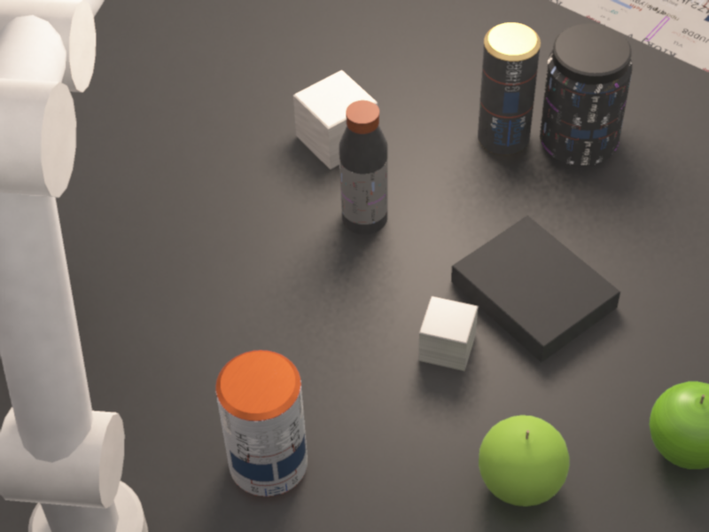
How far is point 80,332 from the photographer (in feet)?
4.077

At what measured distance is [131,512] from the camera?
108.4cm

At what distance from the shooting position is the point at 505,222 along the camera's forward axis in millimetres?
1317

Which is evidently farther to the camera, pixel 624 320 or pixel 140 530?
pixel 624 320

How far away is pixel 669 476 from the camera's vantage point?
1135 millimetres

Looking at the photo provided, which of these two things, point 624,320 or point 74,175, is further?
point 74,175

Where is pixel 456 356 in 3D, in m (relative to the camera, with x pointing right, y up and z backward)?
(0.089, -0.079, -1.193)

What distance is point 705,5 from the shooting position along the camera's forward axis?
2.748 metres

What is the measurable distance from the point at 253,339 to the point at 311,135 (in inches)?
9.44

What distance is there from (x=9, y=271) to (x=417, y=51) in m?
0.720

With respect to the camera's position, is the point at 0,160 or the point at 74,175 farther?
the point at 74,175

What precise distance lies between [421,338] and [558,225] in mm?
213

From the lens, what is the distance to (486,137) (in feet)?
4.465

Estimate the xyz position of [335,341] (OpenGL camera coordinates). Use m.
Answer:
(-0.017, -0.068, -1.230)

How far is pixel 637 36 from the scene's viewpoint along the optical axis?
269.3 centimetres

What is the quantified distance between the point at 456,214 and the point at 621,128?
0.190 meters

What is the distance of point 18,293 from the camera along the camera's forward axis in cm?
86.8
